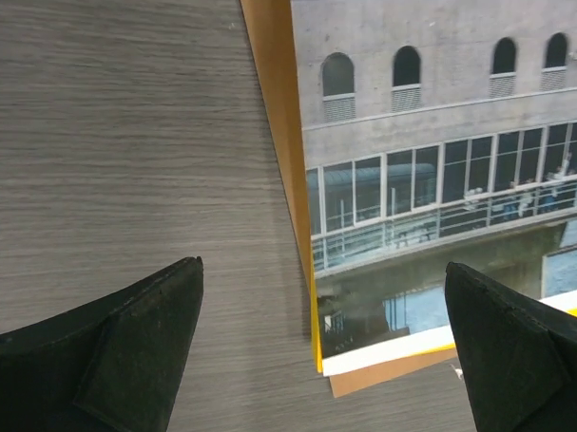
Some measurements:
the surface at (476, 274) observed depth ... 4.7 inches.
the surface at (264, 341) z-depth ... 10.9 inches.
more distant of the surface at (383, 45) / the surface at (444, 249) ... The surface at (444, 249).
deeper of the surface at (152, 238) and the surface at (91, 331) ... The surface at (152, 238).
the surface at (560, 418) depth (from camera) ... 2.7 inches.
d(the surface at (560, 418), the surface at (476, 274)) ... 2.1 inches.
